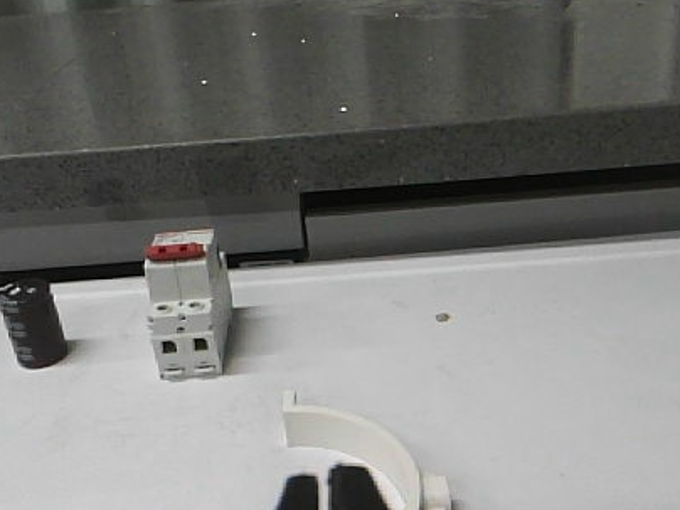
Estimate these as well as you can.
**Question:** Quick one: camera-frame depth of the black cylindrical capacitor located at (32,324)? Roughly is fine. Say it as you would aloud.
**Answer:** Forty-eight centimetres

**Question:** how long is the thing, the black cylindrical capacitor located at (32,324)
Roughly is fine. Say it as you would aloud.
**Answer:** Five centimetres

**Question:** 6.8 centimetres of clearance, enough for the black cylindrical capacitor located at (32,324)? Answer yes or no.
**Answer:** Yes

